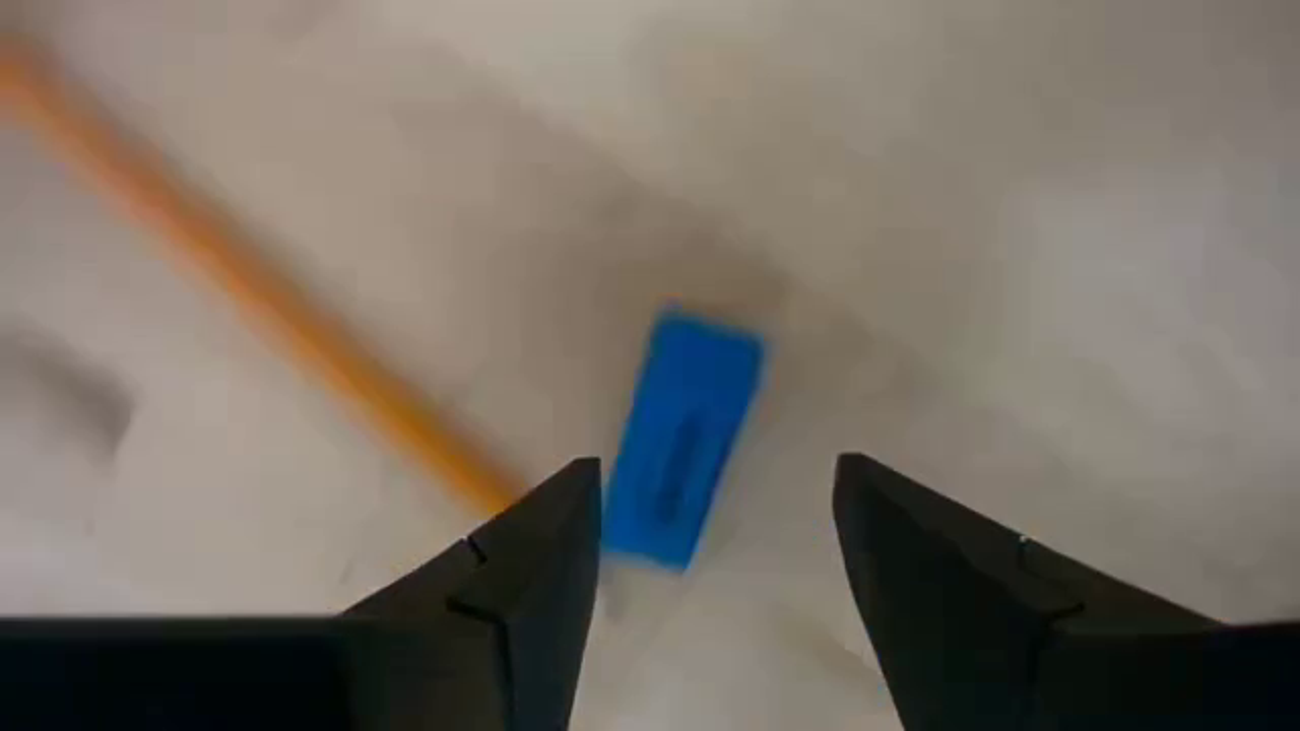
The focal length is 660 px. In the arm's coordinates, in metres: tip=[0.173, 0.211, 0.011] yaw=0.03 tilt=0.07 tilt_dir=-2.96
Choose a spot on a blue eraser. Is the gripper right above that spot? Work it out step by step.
Blue eraser: at (685, 431)
Where the gripper would land: (715, 419)
Gap right in the picture ≈ -0.006 m
Gap up in the picture ≈ -0.004 m
Picture right, in the arm's axes = (cos(yaw), sin(yaw)) = (cos(0.03), sin(0.03)) = (1.000, 0.030)
Picture up, in the arm's axes = (-sin(yaw), cos(yaw)) = (-0.030, 1.000)
Move = gap right × picture right + gap up × picture up = -0.006 × (1.000, 0.030) + (-0.004) × (-0.030, 1.000) = (-0.006, -0.004) m
Goal = tip + move = (0.173, 0.211) + (-0.006, -0.004) = (0.167, 0.207) m
Distance to move = √((-0.006)² + (-0.004)²) = 0.007 m
Lined up (within 0.02 m)? 0.007 < 0.02, so yes
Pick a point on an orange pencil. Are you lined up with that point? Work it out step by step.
Orange pencil: at (246, 287)
Where the gripper would land: (715, 419)
Gap right in the picture ≈ -0.096 m
Gap up in the picture ≈ 0.024 m
Picture right, in the arm's axes = (cos(yaw), sin(yaw)) = (cos(0.03), sin(0.03)) = (1.000, 0.030)
Picture up, in the arm's axes = (-sin(yaw), cos(yaw)) = (-0.030, 1.000)
Move = gap right × picture right + gap up × picture up = -0.096 × (1.000, 0.030) + 0.024 × (-0.030, 1.000) = (-0.097, 0.021) m
Goal = tip + move = (0.173, 0.211) + (-0.097, 0.021) = (0.076, 0.232) m
Distance to move = √((-0.097)² + 0.021²) = 0.099 m
Lined up (within 0.02 m)? 0.099 ≥ 0.02, so no
